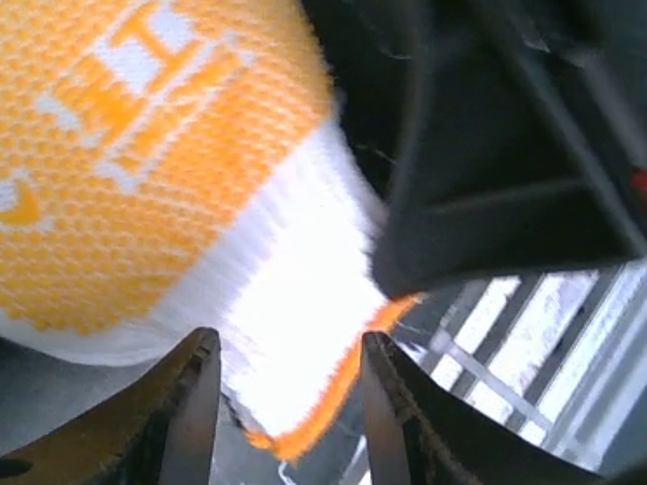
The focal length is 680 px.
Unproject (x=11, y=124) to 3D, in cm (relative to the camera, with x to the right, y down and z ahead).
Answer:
(-7.5, -2.8, 16.1)

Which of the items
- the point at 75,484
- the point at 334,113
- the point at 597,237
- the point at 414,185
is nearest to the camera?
the point at 75,484

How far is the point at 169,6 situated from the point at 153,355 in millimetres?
93

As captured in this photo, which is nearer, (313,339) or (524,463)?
(524,463)

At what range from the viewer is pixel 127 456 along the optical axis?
0.08m

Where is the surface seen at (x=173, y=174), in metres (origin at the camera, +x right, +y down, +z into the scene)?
(-0.039, -0.017, 0.175)

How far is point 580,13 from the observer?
123 millimetres

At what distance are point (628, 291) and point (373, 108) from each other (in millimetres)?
133

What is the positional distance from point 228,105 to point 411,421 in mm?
112

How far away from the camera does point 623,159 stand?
13.5 cm

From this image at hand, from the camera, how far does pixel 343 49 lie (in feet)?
0.70

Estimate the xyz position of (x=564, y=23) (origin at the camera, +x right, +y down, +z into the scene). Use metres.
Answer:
(0.044, -0.040, 0.127)

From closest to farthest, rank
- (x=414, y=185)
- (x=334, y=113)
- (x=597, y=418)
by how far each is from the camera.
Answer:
(x=414, y=185), (x=334, y=113), (x=597, y=418)

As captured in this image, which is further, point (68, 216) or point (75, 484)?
point (68, 216)

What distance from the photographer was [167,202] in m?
0.18

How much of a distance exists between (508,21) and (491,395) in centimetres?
15.7

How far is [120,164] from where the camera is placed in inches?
6.72

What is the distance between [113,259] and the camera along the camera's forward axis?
17.2 centimetres

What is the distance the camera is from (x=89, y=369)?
0.623 ft

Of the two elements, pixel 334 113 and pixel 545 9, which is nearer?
pixel 545 9

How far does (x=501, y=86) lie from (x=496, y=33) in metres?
0.02

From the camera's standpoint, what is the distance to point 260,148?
0.603ft

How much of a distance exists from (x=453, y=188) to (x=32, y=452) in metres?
0.12
